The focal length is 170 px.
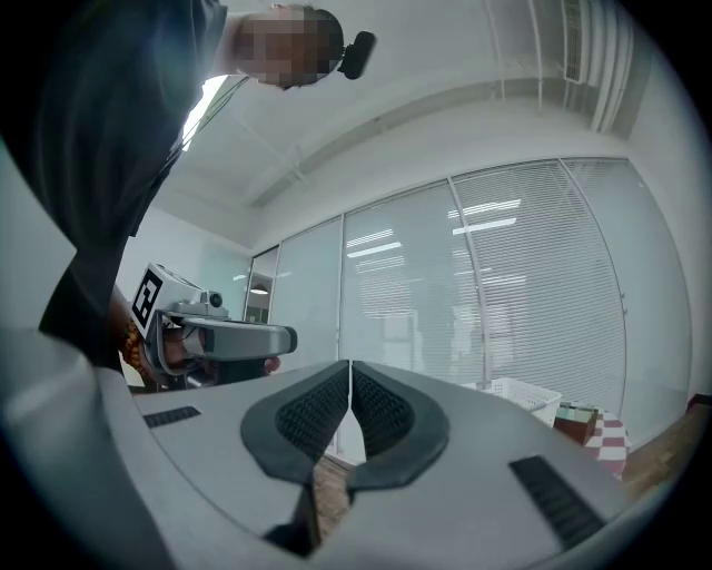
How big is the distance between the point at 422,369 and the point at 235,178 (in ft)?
12.61

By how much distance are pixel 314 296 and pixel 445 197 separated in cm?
152.6

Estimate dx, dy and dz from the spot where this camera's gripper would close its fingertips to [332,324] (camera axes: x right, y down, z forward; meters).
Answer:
(-0.198, 0.330, 1.369)

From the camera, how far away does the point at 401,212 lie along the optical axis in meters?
1.43

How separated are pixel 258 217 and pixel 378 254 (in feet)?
9.89

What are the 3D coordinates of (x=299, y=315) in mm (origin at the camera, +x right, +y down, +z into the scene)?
(-587, 359, 1722)

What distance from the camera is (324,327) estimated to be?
4.960ft

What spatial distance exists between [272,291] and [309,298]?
0.77m

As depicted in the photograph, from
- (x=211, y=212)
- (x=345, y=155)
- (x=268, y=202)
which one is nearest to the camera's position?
(x=345, y=155)

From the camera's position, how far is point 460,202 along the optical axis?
44.69 inches

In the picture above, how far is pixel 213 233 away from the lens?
2372mm

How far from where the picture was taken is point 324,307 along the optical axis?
157.3cm

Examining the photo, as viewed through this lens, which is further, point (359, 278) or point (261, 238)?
point (261, 238)

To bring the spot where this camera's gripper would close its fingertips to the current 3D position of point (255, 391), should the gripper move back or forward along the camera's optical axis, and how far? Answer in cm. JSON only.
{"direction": "back", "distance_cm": 3.9}

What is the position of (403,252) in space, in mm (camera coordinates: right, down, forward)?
(393, -242, 1322)

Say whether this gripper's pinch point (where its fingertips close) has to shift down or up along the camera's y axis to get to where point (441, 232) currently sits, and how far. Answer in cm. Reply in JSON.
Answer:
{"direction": "up", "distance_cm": 44.0}

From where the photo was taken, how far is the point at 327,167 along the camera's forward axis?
2.25m

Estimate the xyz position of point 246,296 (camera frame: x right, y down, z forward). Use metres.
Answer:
(-1.880, 0.256, 2.615)

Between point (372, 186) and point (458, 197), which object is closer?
point (458, 197)

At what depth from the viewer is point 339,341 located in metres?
1.40

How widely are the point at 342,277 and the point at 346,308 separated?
30.2 cm

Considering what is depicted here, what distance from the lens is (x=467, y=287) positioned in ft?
3.29

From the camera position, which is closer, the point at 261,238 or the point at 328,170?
the point at 328,170

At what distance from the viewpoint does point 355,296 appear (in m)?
1.44

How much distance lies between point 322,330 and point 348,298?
39.4 cm

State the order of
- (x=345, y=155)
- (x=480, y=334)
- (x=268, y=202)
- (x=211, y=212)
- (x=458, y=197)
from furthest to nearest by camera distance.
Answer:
(x=268, y=202), (x=211, y=212), (x=345, y=155), (x=458, y=197), (x=480, y=334)

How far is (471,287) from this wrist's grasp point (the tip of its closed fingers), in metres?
1.18
